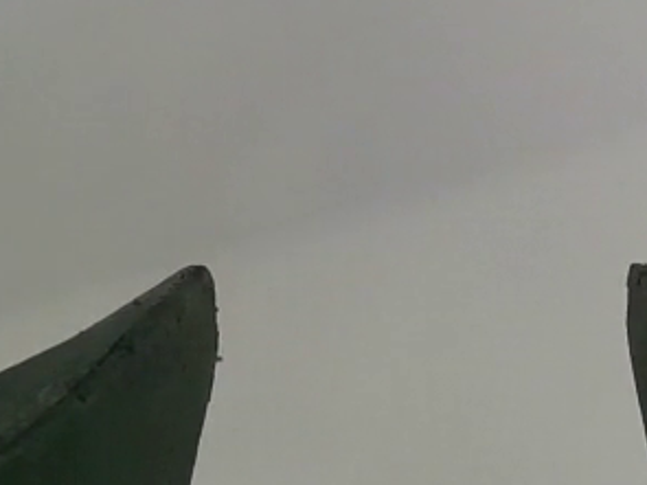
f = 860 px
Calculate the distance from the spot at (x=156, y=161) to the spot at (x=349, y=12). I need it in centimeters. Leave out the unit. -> 8.0
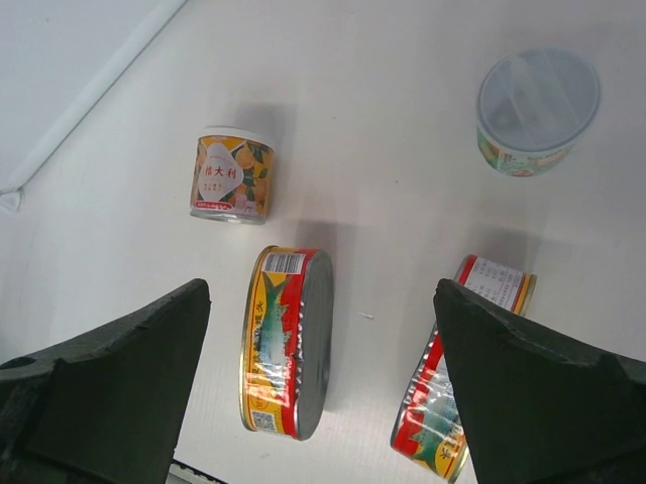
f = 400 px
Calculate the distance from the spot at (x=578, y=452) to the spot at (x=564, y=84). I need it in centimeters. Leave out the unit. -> 22.9
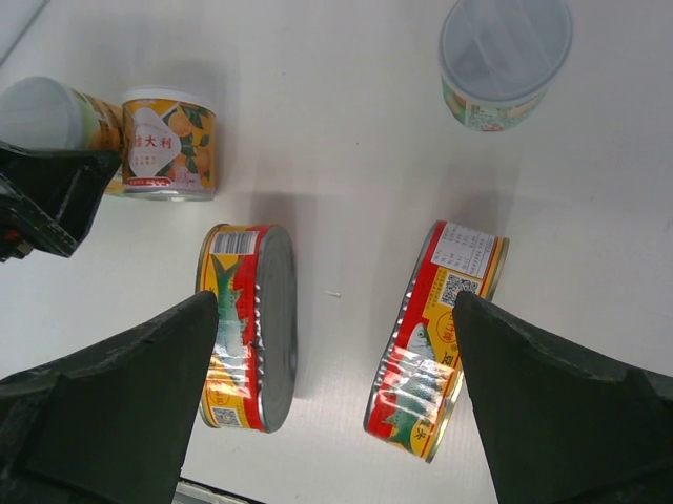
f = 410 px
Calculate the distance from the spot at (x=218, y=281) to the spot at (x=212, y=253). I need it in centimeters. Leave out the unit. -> 2.0
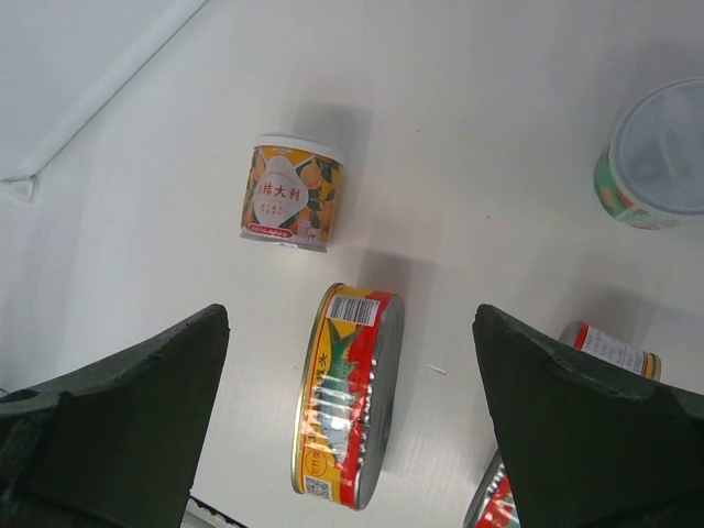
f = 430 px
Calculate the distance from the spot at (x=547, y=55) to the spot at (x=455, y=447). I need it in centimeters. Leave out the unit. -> 28.0
